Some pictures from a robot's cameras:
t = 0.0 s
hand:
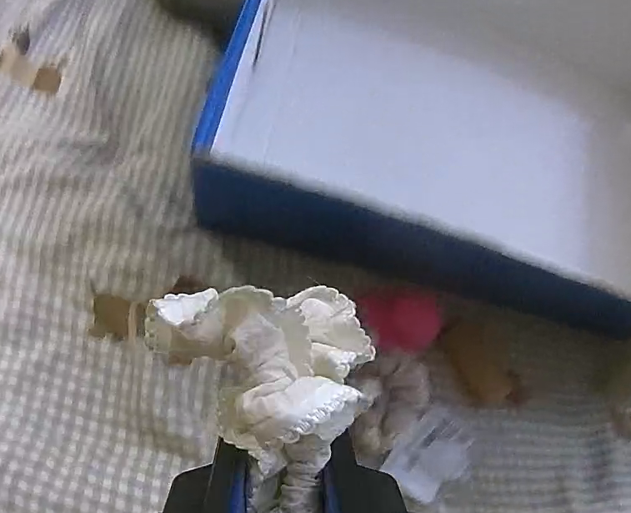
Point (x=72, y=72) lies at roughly 30.3 centimetres from the camera.
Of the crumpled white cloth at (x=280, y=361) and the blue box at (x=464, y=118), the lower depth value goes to the crumpled white cloth.
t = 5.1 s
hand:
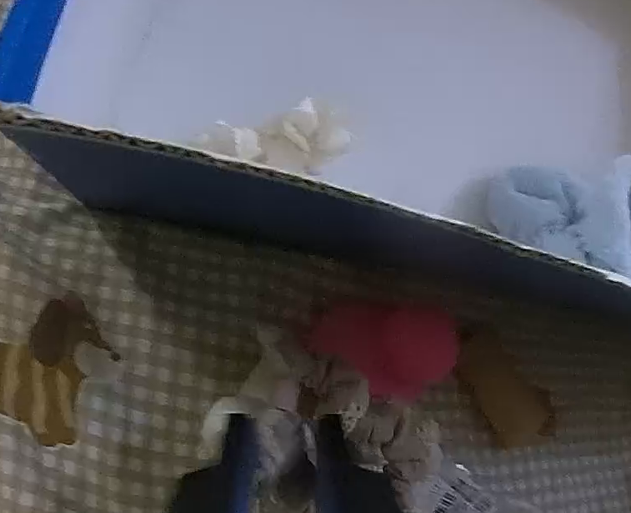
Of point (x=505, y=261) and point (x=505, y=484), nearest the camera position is point (x=505, y=261).
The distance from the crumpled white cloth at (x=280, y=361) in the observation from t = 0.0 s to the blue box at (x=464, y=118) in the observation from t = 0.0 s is 28.5 centimetres.
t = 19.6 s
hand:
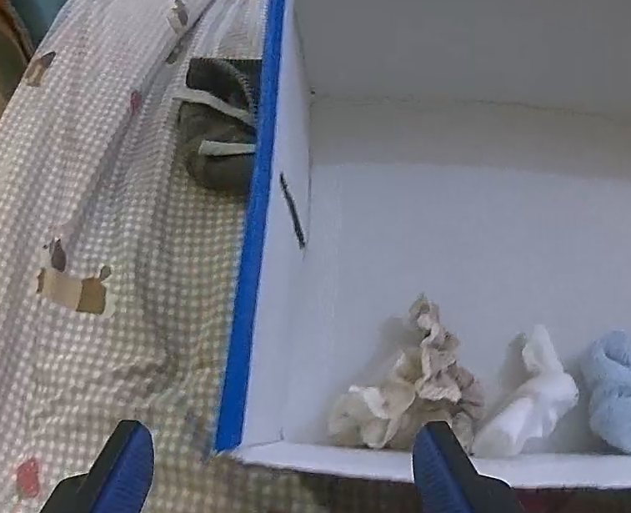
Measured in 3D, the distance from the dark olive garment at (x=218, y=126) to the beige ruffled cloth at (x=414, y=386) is 24.0 centimetres.
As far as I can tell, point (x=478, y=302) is 27.1 centimetres from the camera.
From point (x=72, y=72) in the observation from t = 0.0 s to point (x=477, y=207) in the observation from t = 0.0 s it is 28.4 centimetres.
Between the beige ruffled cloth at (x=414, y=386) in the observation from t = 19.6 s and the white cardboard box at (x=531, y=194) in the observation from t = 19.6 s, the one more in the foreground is the beige ruffled cloth.
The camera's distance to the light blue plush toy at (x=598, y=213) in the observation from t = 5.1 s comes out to 17.8 centimetres.
